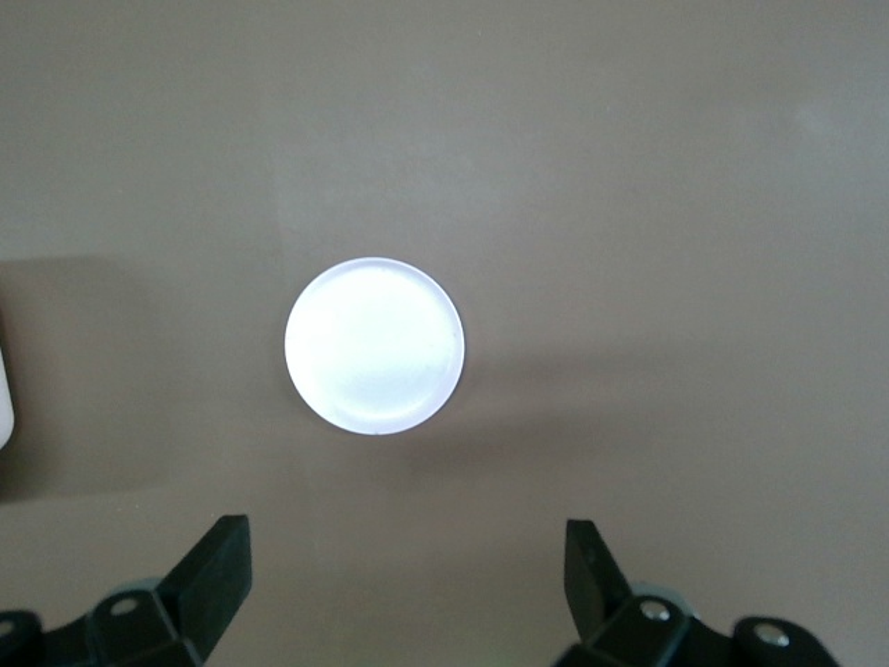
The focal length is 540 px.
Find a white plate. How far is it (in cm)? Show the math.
Location: (372, 346)
Endpoints: (285, 346), (464, 346)
Apparent size = 464 - 285 = 179 px
Actual size ≈ 18.6 cm
Depth = focal length * actual size / apparent size = 540 * 18.6 / 179 = 56.1 cm
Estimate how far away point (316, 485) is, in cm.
59.5
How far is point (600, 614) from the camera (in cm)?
11.5
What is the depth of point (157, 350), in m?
0.571
